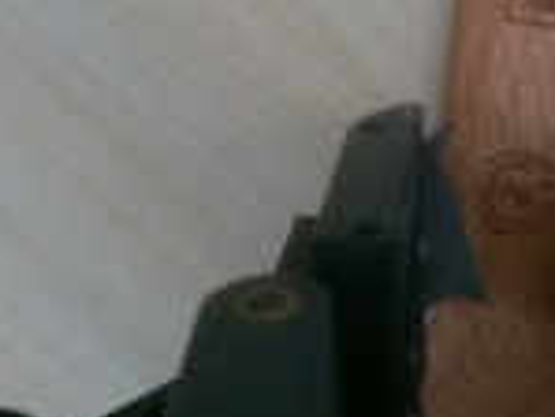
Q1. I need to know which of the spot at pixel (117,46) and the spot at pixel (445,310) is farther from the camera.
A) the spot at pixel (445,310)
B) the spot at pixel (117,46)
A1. B

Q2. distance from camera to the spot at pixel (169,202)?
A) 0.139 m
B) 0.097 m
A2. A

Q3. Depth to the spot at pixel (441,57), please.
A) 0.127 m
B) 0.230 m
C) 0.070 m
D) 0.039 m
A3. A

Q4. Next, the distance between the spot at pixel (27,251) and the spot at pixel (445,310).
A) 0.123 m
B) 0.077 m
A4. B

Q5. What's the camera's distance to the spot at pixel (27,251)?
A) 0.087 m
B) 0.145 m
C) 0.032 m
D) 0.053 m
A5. B

